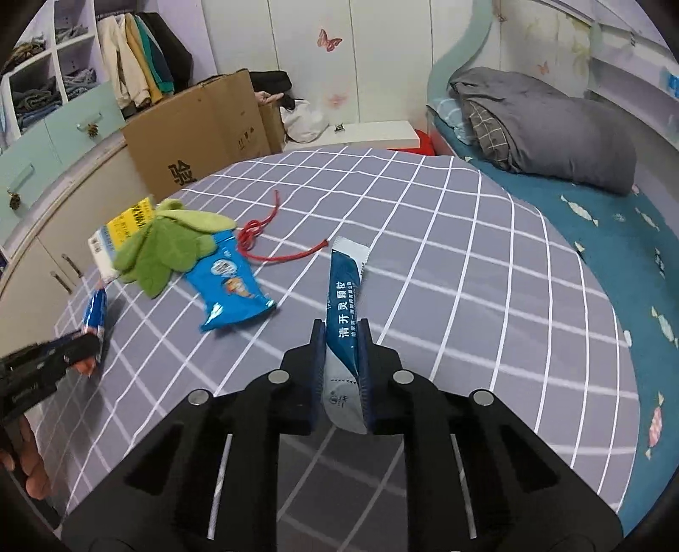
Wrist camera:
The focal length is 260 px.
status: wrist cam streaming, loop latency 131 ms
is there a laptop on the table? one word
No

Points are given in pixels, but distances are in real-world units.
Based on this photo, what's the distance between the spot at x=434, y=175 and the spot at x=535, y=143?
Around 72.6 cm.

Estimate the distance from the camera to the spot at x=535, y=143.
Looks like 61.7 cm.

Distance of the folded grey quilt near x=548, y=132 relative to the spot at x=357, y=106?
My estimate is 95.3 cm.

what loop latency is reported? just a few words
131 ms

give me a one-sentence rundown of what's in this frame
A black gripper holds a slim packet over a grey table cover with white grid lines, with a few small items on it and a bed and cabinets behind.

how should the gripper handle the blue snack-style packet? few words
Grip gently, avoid crushing it

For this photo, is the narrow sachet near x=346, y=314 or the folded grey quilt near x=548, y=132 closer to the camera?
The nearer one is the narrow sachet.

